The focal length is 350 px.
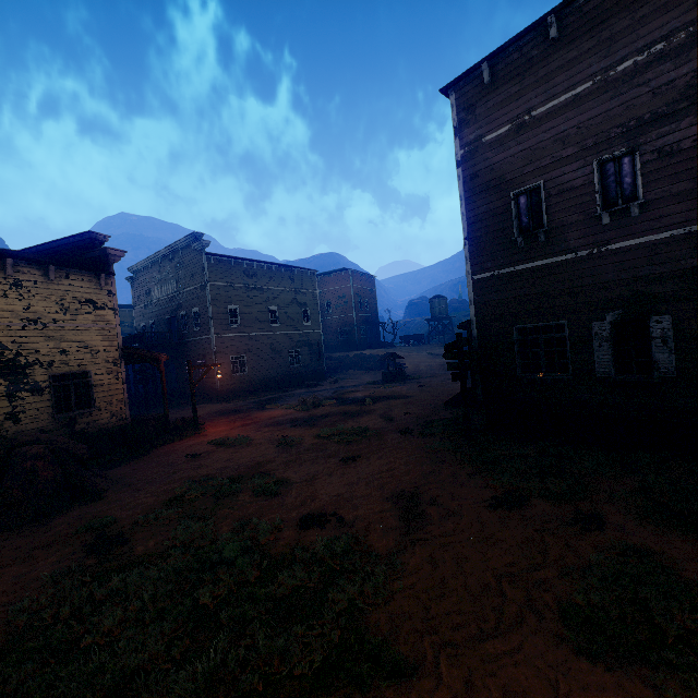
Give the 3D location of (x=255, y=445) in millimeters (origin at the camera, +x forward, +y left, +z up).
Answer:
(12867, 3438, -3559)

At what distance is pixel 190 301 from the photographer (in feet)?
91.5

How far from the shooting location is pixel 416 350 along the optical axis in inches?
1730

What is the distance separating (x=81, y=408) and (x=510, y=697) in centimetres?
1613

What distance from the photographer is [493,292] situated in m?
10.7

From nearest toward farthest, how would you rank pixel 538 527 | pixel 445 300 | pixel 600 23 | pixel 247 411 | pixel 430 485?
pixel 538 527, pixel 430 485, pixel 600 23, pixel 247 411, pixel 445 300

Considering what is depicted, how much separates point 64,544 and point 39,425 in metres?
6.57

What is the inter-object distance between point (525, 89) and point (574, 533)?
10.9 metres

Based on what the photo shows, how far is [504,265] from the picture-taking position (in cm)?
1039

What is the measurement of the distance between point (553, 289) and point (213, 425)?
612 inches

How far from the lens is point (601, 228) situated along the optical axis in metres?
8.55

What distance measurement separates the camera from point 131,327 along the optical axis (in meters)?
47.6

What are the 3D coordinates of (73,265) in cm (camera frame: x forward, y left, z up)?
(1273, 1004, 304)

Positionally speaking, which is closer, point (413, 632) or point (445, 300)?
point (413, 632)

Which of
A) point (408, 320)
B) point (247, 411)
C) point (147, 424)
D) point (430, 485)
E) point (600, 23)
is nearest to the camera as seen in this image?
point (430, 485)

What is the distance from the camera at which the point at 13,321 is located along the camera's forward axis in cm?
1102

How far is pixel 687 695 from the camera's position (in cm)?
295

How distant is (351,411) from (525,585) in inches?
507

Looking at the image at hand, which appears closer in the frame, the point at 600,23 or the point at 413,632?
the point at 413,632

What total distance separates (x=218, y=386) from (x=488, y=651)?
25382 mm

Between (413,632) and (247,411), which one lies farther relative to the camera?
(247,411)

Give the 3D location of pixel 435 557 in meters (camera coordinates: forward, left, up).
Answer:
(5.21, -1.29, -3.12)

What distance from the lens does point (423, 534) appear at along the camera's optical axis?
5777 millimetres
